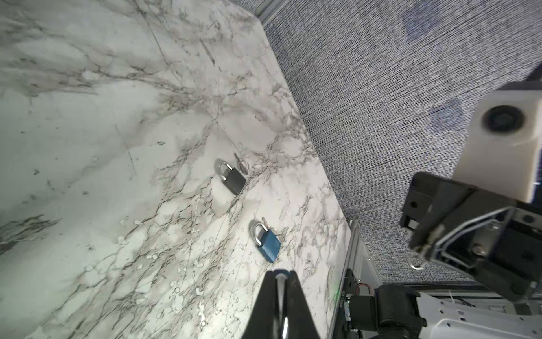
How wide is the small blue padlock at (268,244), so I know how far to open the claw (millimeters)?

35 millimeters

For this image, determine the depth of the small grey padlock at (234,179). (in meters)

0.290 meters

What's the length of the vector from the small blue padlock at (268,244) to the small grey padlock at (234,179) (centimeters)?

10.9 centimeters

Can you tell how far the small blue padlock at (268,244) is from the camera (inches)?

11.8 inches

